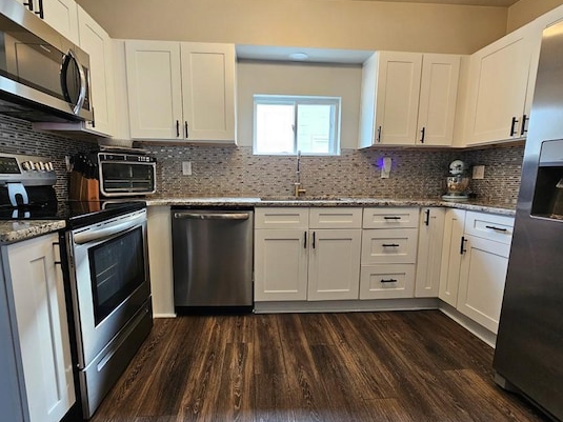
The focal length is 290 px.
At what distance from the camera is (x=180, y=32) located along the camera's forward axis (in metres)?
2.36

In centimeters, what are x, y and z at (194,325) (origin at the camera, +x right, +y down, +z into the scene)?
(-66, 85, 210)

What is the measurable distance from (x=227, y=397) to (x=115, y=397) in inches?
22.2

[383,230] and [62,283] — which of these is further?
[383,230]

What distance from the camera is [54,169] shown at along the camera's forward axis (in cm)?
185

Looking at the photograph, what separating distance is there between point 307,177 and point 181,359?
6.02ft

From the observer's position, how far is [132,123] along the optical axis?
2.23 metres

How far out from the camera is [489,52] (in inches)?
89.3

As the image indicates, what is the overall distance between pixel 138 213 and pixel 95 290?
63 cm

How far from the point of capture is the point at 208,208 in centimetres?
212

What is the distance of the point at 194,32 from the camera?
238 centimetres

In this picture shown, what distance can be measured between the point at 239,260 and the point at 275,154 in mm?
1088

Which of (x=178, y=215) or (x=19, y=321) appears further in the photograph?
(x=178, y=215)

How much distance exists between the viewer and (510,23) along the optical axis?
2623mm

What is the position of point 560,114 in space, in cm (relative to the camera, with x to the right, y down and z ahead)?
(118, -41, 128)

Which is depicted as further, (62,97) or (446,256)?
(446,256)

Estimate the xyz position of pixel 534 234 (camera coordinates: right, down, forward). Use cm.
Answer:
(116, 11, 137)

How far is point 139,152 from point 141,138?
17 cm

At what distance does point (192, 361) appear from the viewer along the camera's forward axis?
1686mm

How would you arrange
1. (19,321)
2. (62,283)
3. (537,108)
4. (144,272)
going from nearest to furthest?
(19,321) → (62,283) → (537,108) → (144,272)

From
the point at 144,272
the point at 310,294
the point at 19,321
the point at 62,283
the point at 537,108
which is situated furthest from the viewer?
the point at 310,294

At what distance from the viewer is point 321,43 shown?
247 cm

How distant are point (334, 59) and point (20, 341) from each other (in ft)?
9.36
